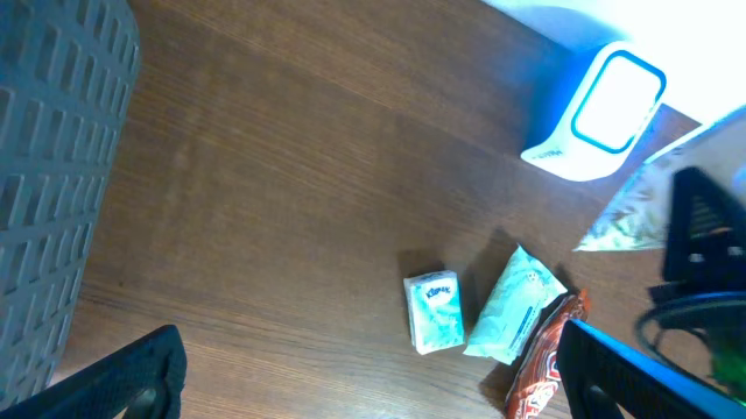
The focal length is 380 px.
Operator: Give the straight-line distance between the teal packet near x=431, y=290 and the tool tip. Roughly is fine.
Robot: About 293 mm
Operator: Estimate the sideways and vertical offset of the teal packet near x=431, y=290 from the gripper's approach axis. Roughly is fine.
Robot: 57 mm right, 166 mm down
